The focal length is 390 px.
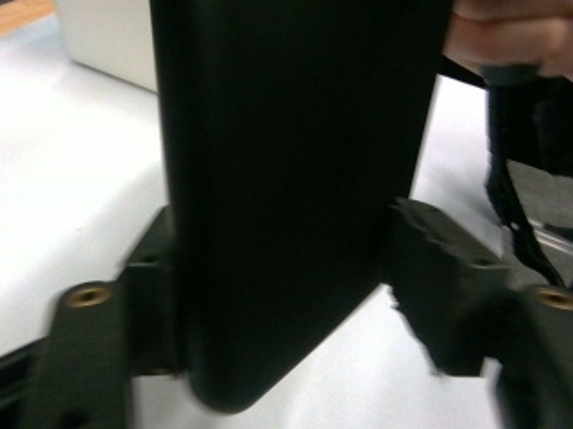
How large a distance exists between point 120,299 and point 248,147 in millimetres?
34

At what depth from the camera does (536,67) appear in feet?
0.522

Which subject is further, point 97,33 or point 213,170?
point 97,33

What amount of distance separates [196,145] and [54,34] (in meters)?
0.435

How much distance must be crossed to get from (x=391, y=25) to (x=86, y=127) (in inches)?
11.13

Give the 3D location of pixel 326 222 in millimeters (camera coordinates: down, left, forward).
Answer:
(2, -9, 91)

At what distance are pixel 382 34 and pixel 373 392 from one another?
0.177m

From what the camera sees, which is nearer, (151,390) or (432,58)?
(432,58)

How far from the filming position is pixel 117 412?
0.044 meters

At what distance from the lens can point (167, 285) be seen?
0.235 ft

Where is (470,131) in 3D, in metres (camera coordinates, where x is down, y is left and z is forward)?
(-0.083, -0.182, 0.399)

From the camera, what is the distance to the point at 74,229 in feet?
0.766

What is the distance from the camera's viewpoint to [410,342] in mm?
226

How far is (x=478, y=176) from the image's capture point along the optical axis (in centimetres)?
35.0

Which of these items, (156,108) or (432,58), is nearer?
(432,58)

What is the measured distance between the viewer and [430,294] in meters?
0.086

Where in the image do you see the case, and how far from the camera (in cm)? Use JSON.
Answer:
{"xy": [294, 134], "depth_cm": 7.5}

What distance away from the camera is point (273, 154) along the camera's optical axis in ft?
0.240
